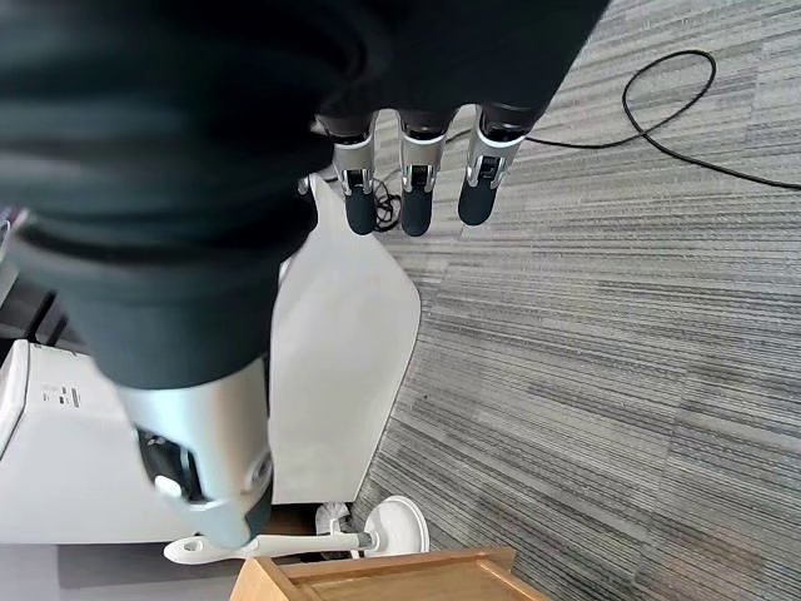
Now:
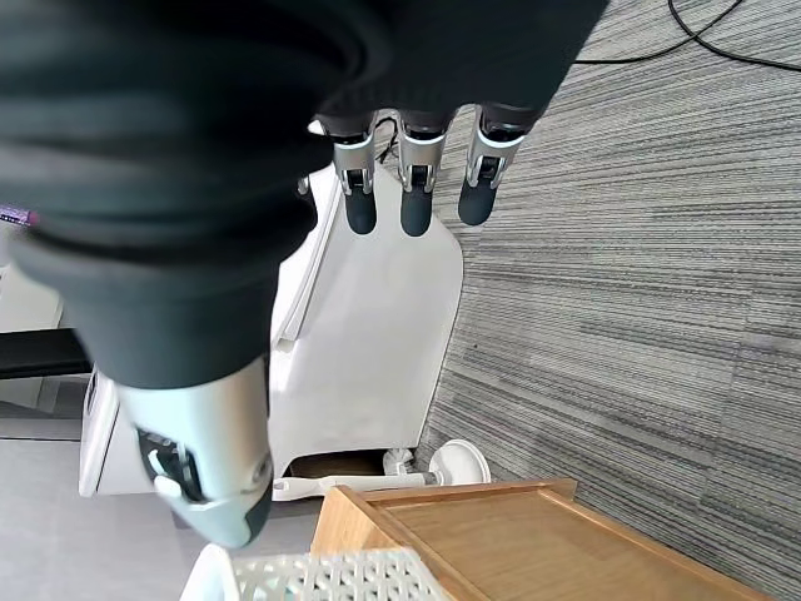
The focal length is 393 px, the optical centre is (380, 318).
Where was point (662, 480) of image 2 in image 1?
[599, 553]
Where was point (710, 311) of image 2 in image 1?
[648, 385]
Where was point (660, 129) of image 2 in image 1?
[608, 211]
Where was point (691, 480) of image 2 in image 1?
[627, 555]
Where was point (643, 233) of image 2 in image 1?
[590, 304]
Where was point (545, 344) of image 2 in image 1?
[493, 402]
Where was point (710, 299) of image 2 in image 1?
[648, 374]
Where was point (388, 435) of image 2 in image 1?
[325, 487]
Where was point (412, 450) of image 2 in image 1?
[349, 504]
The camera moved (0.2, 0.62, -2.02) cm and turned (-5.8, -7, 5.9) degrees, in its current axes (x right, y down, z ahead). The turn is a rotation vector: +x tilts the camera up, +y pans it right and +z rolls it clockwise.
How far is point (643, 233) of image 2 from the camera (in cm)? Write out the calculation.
Match in image 1: (590, 304)
Lens distortion: small
Without the rotation = (590, 304) rotated by (5.8, 7, -5.9) degrees = (654, 235)
Parallax in x = 654 - 643 = 11 px
Pixels from centre = 654 - 380 = 274 px
Depth = (focal length * move right - pixels from centre * move ahead) / parallax = (393 * 0.2 - 274 * (-2.02)) / 11 = (78.6 - (-553.48)) / 11 = 632.08 / 11 = 57.5 cm
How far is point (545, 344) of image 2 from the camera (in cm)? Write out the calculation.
Match in image 1: (493, 402)
Lens distortion: small
Without the rotation = (493, 402) rotated by (5.8, 7, -5.9) degrees = (551, 349)
Parallax in x = 551 - 545 = 6 px, too small to triangulate
Estimated depth ≈ 66.5 cm
